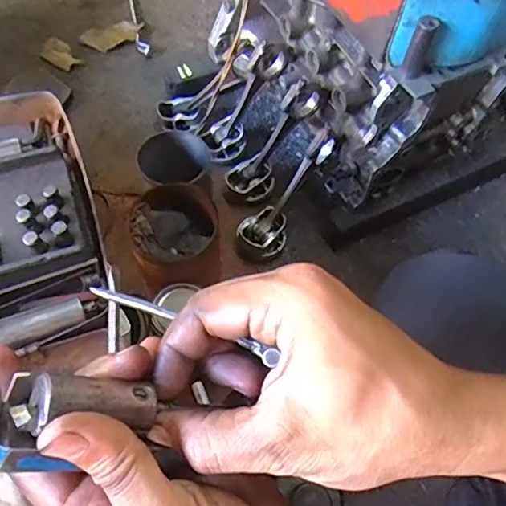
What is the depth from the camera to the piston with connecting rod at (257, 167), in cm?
76.1
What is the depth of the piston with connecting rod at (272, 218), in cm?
74.2
